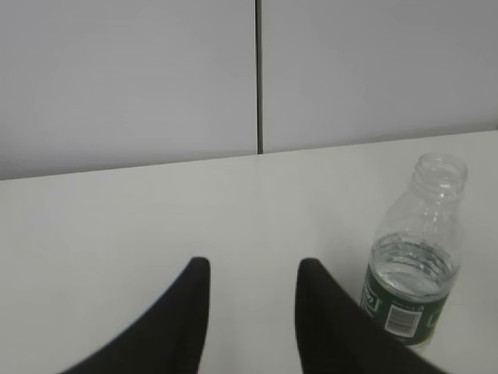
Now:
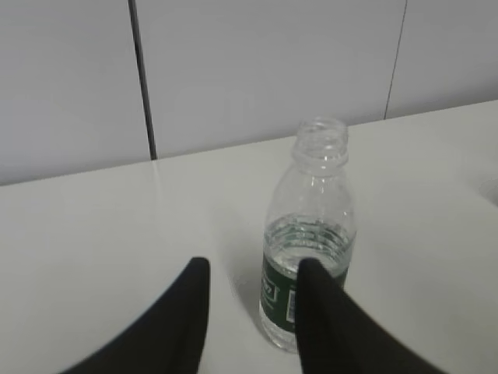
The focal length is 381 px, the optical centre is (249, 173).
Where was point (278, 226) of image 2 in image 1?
[383, 242]
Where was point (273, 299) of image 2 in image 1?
[374, 309]
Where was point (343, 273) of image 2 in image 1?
[443, 298]
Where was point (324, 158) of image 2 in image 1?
[441, 195]
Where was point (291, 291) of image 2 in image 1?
[393, 306]
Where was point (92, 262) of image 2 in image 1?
[210, 242]
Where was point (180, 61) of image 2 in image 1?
[296, 64]
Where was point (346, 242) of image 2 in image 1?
[450, 269]
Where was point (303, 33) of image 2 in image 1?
[422, 38]
